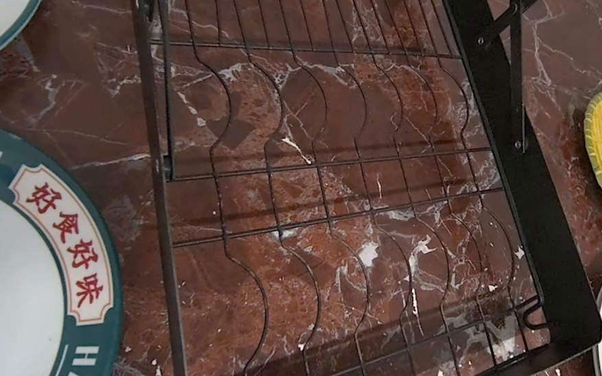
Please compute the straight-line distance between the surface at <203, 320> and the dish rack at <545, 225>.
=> Roughly 265 millimetres
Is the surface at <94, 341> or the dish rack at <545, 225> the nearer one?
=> The surface at <94, 341>
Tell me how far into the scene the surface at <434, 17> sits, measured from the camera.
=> Roughly 460 millimetres
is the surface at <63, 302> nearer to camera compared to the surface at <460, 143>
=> Yes
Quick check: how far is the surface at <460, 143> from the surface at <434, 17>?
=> Roughly 136 millimetres
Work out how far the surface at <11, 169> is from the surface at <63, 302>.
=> Roughly 72 millimetres
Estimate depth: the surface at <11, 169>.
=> Roughly 277 millimetres
